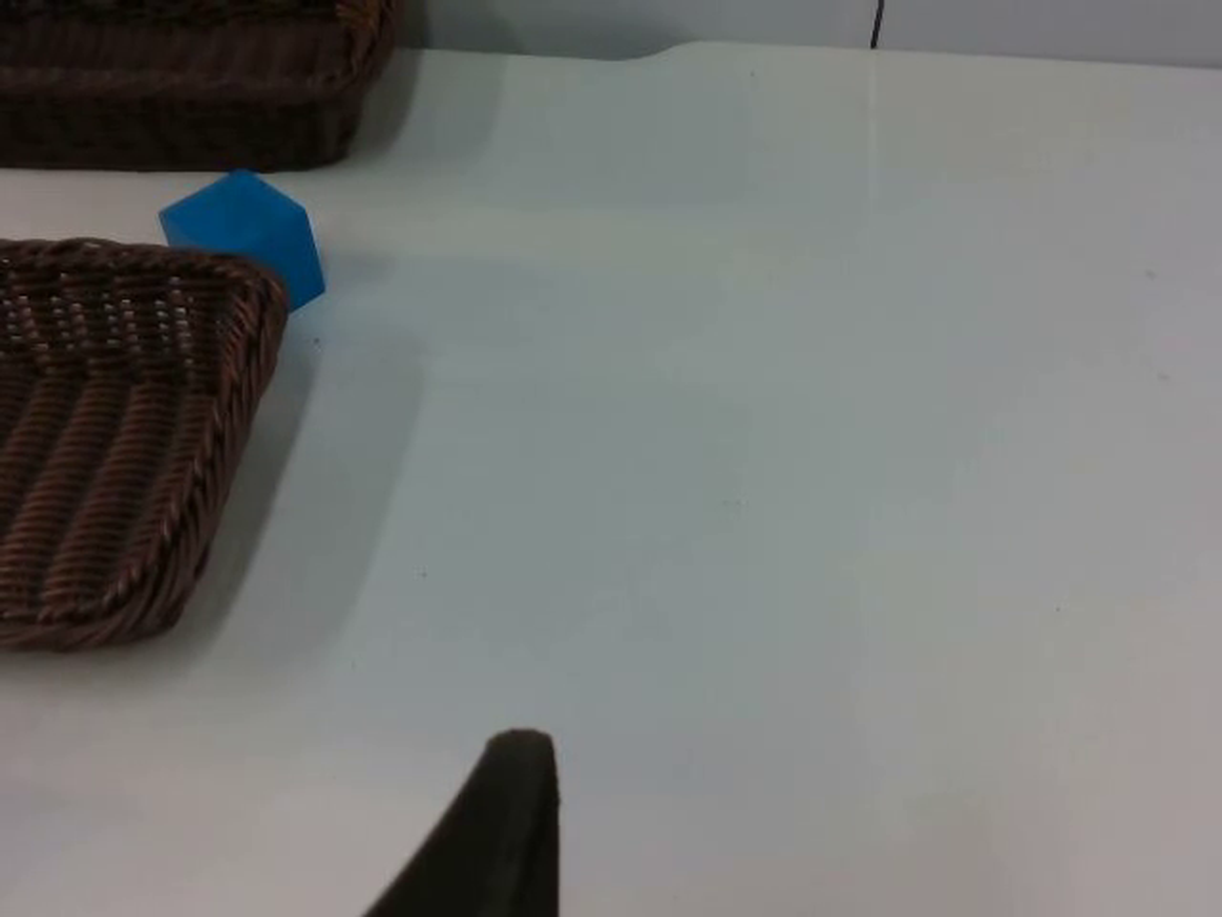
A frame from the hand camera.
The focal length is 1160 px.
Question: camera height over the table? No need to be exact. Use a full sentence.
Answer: The camera is 385 mm above the table.

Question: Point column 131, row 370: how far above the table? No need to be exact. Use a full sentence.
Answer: Measured up from the table, point column 131, row 370 is at 17 mm.

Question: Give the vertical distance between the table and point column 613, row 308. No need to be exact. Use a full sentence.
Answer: Point column 613, row 308 is 0 mm above the table.

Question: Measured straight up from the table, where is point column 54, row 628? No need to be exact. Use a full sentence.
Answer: Point column 54, row 628 is 60 mm above the table.

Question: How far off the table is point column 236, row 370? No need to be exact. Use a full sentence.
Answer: Point column 236, row 370 is 64 mm above the table.

